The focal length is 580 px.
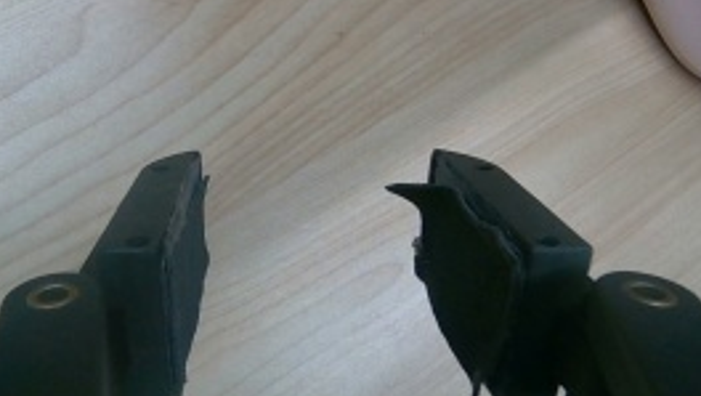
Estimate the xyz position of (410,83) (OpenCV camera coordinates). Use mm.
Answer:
(22, -43, 226)

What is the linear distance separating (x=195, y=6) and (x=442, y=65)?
0.317 feet

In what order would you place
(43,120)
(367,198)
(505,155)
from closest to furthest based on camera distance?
(43,120) < (367,198) < (505,155)

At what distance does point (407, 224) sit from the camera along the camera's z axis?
0.215 m

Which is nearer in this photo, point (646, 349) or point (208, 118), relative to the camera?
point (646, 349)

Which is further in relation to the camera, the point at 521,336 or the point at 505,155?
the point at 505,155

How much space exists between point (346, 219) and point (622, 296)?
0.133 metres

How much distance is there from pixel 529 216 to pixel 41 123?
0.509 ft

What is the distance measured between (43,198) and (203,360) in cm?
7.3

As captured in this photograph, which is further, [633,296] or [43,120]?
[43,120]

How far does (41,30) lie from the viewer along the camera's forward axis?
0.182 meters

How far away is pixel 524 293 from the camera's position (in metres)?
0.084

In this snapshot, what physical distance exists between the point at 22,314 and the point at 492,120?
0.199m

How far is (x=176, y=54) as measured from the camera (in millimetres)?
196

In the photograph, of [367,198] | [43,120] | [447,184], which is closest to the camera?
[447,184]

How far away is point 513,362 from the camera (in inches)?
3.44

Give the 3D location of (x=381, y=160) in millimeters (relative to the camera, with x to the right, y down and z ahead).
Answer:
(11, -14, 216)

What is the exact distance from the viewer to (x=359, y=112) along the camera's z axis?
0.216 meters

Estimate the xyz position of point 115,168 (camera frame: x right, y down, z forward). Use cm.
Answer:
(-7.7, -1.0, 18.2)

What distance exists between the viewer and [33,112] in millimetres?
176

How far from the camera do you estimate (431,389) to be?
0.678 feet

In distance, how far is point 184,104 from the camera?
0.636 feet
